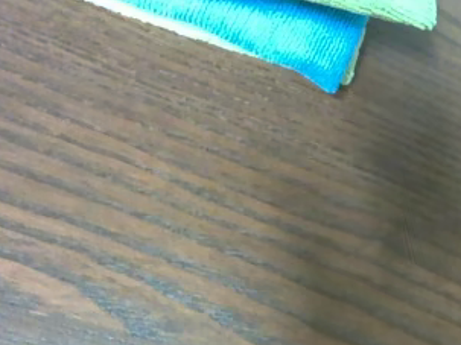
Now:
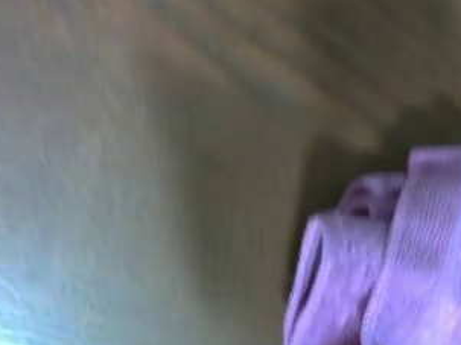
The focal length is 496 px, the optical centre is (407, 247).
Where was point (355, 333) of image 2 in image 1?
out of view
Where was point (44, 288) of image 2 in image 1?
out of view
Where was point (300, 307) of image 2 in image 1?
out of view
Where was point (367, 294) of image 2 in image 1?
out of view
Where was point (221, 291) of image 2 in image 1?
out of view
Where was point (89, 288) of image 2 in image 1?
out of view
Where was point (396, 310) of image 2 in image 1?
out of view
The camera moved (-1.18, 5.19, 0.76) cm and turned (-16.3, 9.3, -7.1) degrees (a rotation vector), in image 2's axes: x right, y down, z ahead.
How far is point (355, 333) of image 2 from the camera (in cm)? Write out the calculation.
Match in image 1: out of view, so can't triangulate
Depth by eye ~ 18.5 cm
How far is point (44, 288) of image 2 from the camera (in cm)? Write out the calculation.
Match in image 1: out of view, so can't triangulate
Depth by eye ~ 17.6 cm
